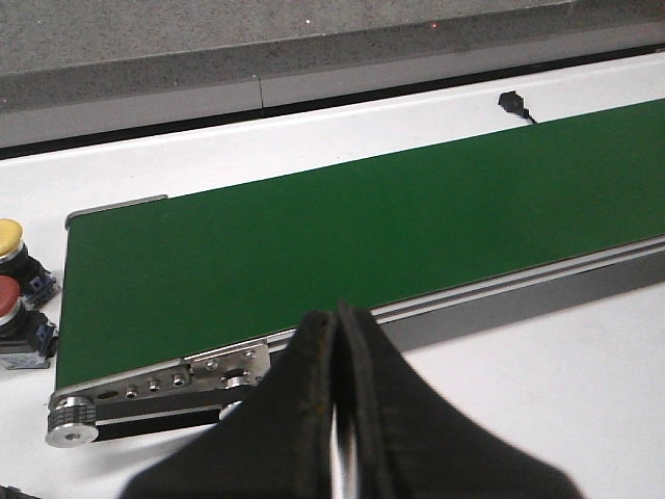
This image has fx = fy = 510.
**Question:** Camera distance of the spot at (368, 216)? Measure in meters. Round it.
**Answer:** 0.41m.

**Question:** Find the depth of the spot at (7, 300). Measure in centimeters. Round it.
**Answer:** 35cm.

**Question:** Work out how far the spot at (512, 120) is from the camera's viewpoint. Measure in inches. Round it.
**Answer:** 24in.

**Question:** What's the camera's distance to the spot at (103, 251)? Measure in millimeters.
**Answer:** 387mm.

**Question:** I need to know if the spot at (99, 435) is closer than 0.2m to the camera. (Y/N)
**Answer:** N.

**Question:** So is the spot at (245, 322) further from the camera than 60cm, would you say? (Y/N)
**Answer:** N.

